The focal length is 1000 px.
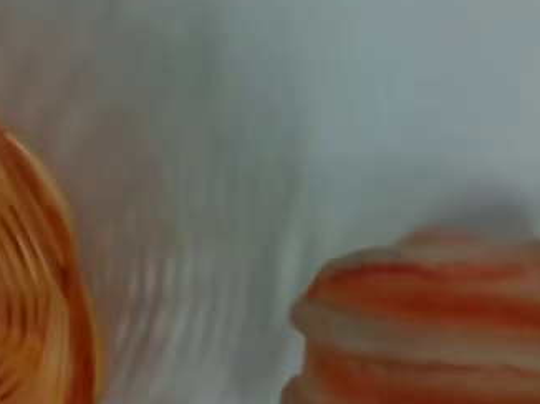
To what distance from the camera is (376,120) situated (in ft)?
0.730

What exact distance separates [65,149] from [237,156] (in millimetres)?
44

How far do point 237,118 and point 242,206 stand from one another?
0.020m

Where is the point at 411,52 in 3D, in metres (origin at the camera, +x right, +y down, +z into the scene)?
(0.030, -0.032, 0.220)

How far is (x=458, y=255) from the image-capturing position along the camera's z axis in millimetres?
191

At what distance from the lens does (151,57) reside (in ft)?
0.772

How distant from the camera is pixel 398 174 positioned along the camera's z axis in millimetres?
222

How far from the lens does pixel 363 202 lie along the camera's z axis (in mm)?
224

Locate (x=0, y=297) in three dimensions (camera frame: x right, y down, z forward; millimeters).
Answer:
(-63, 22, 231)

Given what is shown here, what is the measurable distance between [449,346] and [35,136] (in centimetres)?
11.7

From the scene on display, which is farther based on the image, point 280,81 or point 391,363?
point 280,81

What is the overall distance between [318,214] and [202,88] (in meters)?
0.040

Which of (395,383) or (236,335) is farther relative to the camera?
(236,335)

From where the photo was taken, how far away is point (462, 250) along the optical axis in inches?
7.61

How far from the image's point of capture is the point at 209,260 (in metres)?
0.233

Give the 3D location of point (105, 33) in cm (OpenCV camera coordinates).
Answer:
(-3.9, -4.0, 23.8)

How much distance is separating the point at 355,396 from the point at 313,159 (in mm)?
61

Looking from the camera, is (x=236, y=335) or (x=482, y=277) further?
(x=236, y=335)

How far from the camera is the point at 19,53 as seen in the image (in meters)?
0.244

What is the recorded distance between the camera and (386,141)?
222 millimetres

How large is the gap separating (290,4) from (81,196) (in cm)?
6.7
